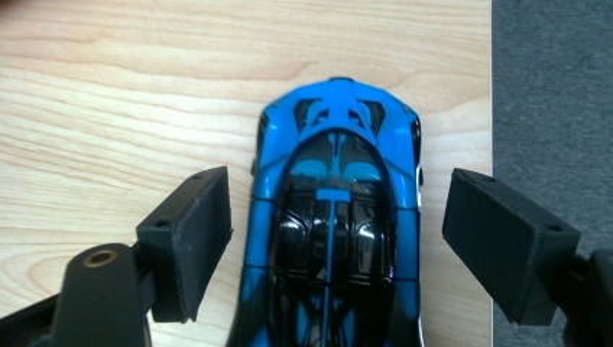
Prompt: Quick one: depth of the car @ 336,217 (inches)? Number only.
Response: 3.6

Prompt: camera to pixel 612,106 distance pls
Use inches. Number only.
Response: 30.8

Prompt: Tell me the distance from the viewpoint to pixel 534,152. Use inches. Number only.
Response: 30.1

Prompt: Along the viewing direction, how far away is pixel 349,224 (inches)? Number only.
Response: 3.6

Prompt: Measured from the camera, is pixel 398,285 farther than pixel 38,19?
Response: No.

Prompt: Say whether pixel 411,162 is located less than 9in from the camera that shot this.
Response: Yes.

